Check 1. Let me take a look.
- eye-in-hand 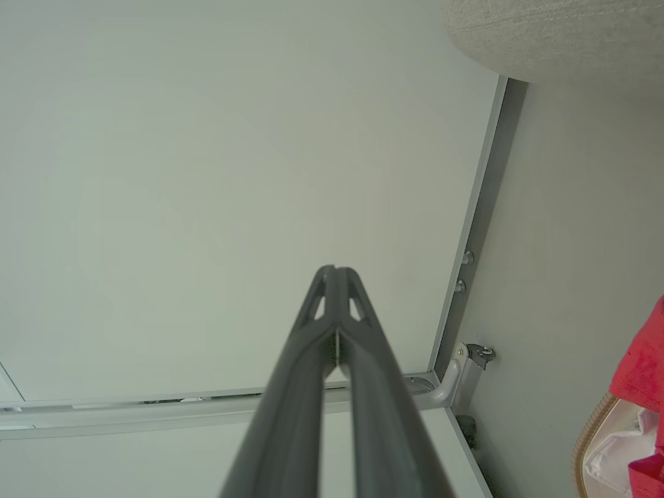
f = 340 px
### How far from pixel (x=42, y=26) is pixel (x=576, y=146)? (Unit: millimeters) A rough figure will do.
The straight-line distance between pixel (x=576, y=146) and pixel (x=42, y=26) is 898 mm.

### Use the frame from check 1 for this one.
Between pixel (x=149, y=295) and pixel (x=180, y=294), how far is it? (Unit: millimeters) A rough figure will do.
From pixel (x=180, y=294) to pixel (x=149, y=295) it is 72 mm.

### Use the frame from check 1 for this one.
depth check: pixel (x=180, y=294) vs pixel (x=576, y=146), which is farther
Of pixel (x=180, y=294) and pixel (x=576, y=146), the one with the larger depth is pixel (x=180, y=294).

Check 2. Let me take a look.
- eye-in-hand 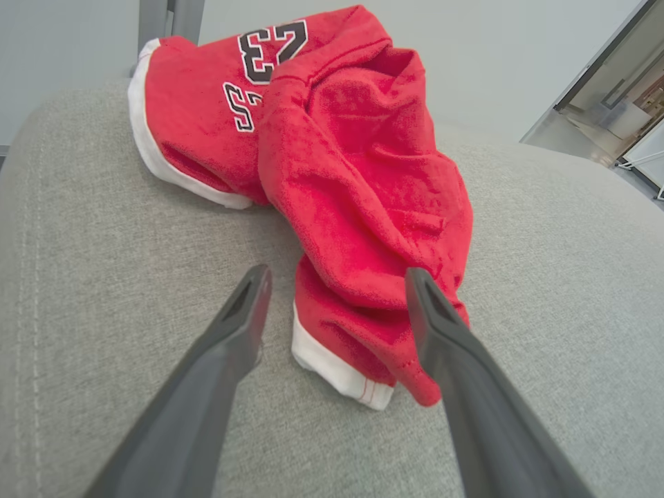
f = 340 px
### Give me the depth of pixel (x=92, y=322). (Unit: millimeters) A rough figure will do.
Measured from the camera, pixel (x=92, y=322) is 136 mm away.

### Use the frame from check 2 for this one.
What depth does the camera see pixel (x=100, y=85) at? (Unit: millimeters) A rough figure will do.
By my estimate, pixel (x=100, y=85) is 248 mm from the camera.

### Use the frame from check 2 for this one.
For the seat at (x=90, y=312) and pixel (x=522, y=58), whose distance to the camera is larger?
Comparing pixel (x=522, y=58) and the seat at (x=90, y=312), the more distant object is pixel (x=522, y=58).

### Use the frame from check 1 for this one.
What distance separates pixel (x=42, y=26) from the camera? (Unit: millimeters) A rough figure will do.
The estimated depth of pixel (x=42, y=26) from the camera is 511 mm.

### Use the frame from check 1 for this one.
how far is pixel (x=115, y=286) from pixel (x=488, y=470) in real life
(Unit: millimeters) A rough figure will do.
The real-world distance between pixel (x=488, y=470) and pixel (x=115, y=286) is approximately 1017 mm.

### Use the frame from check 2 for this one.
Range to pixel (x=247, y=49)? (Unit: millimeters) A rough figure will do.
By my estimate, pixel (x=247, y=49) is 170 mm from the camera.

